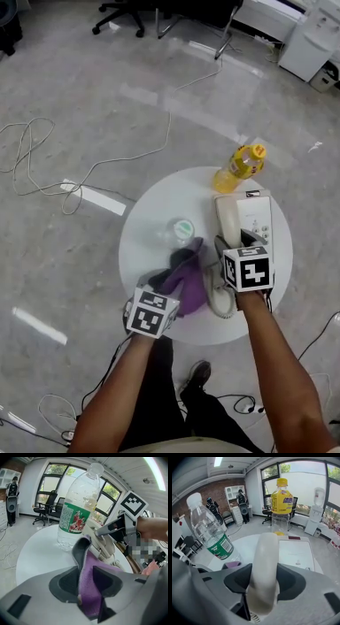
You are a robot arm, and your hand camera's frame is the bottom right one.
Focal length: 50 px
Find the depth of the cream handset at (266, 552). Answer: roughly 0.3 feet
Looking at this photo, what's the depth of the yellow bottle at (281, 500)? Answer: roughly 0.3 feet
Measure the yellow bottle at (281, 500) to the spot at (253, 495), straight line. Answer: roughly 10.3 feet
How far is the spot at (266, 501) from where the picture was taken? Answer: roughly 7.2 feet
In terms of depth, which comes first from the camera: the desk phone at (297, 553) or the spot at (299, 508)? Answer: the desk phone at (297, 553)
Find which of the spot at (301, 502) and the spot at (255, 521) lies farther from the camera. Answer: the spot at (255, 521)
